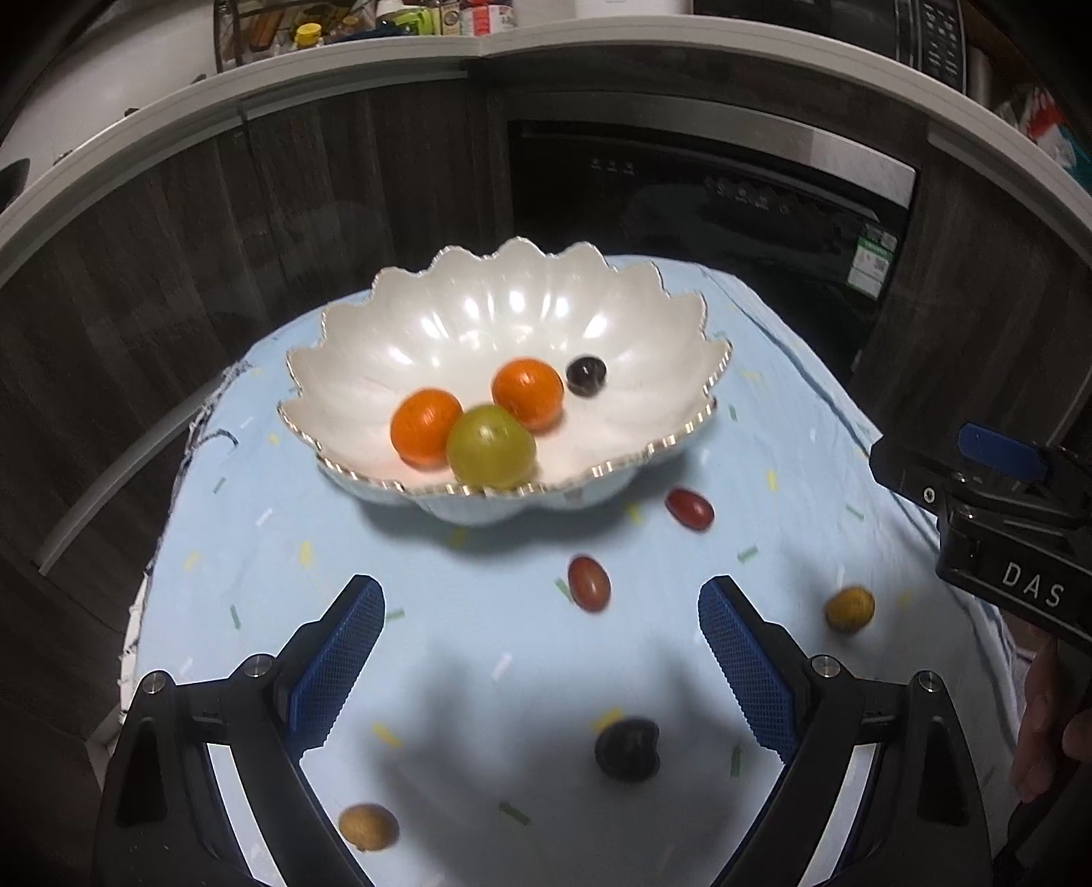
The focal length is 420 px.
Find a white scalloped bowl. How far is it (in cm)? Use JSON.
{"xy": [449, 325], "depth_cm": 34.0}
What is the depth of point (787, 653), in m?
0.070
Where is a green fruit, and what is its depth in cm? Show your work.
Pixel: (491, 451)
Opposite edges: (447, 441), (535, 450)
Span in pixels = sqrt((535 - 447)^2 + (450 - 441)^2) = 88 px
True span ≈ 4.6 cm
Depth = focal length * true span / span in pixels = 420 * 4.6 / 88 = 22.0 cm
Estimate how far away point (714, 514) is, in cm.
21.8
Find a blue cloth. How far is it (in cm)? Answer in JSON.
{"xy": [486, 688], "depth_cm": 17.1}
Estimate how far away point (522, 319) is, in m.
0.346
